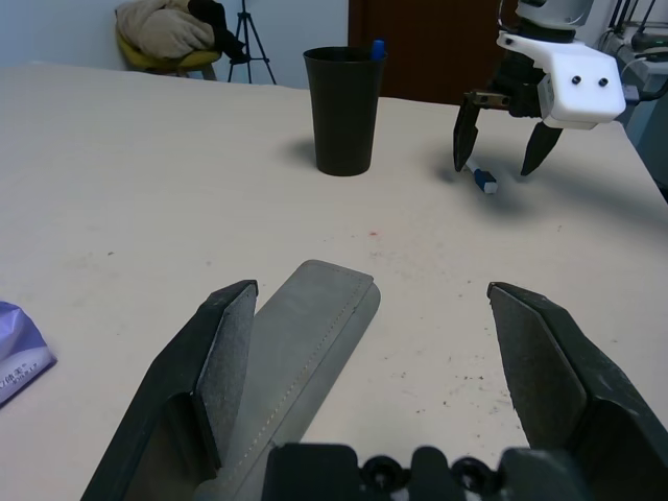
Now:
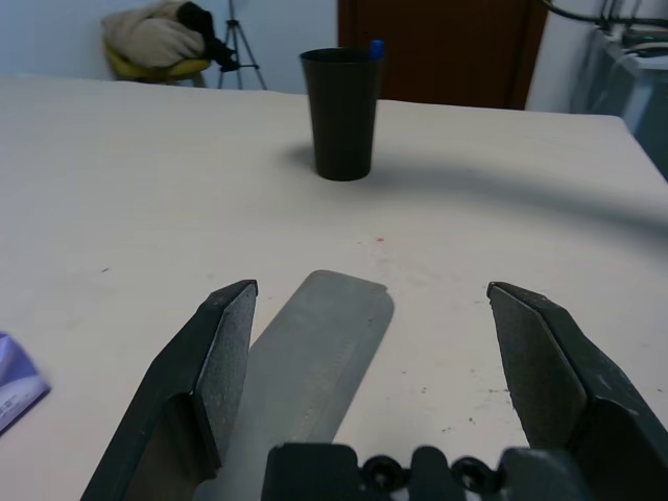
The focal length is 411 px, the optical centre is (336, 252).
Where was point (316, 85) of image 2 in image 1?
[318, 82]
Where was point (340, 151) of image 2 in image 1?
[340, 148]
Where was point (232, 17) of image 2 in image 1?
[243, 9]
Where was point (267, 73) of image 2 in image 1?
[275, 67]
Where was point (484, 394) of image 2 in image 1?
[461, 380]
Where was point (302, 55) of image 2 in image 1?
[305, 53]
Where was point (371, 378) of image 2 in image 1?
[354, 362]
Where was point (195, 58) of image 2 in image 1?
[205, 50]
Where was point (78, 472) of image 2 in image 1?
[80, 436]
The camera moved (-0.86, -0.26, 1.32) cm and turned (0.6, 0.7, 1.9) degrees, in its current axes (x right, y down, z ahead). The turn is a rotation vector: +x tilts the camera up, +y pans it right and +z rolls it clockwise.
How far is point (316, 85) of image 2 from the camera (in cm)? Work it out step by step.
Match in image 1: (318, 82)
Lens distortion: small
With the camera's turn undone = (318, 82) rotated by (-0.6, -0.7, -1.9) degrees = (308, 88)
Disparity in x = 308 − 316 = -8 px, too small to triangulate
Depth ≈ 36.0 cm
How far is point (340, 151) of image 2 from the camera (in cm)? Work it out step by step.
Match in image 1: (340, 148)
Lens distortion: small
With the camera's turn undone = (340, 148) rotated by (-0.6, -0.7, -1.9) degrees = (332, 153)
Disparity in x = 332 − 340 = -8 px, too small to triangulate
Depth ≈ 39.4 cm
